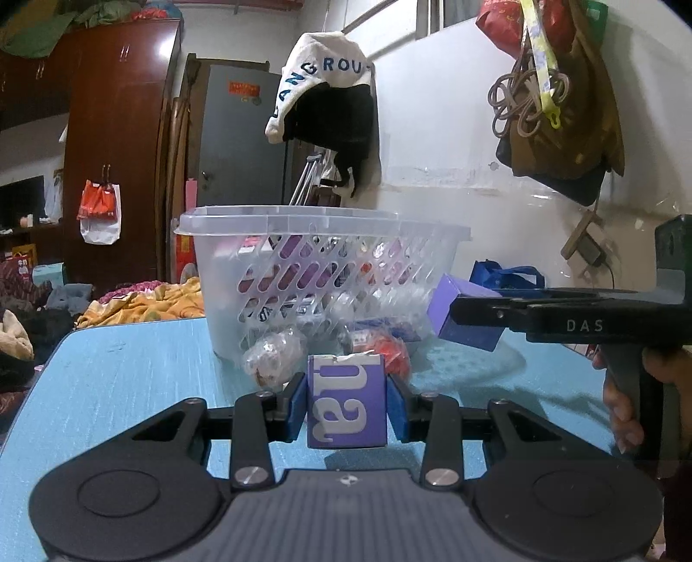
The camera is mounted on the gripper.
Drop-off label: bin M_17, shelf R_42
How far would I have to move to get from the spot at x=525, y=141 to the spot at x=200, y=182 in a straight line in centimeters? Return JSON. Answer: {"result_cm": 246.4}
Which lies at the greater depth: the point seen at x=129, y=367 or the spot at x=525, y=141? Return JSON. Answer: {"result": "spot at x=525, y=141"}
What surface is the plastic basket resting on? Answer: It is resting on a light blue tabletop.
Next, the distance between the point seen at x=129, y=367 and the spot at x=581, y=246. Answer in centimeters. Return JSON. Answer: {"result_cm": 82.6}
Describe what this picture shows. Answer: A black gripper holds a small purple box with white lettering in front of a clear plastic basket, while a second handheld gripper on the right holds another purple box in a cluttered room.
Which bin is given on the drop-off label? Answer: M_17
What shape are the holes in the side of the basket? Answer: Slanted diamond-like shapes
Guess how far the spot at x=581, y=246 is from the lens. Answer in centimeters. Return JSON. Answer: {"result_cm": 57.8}
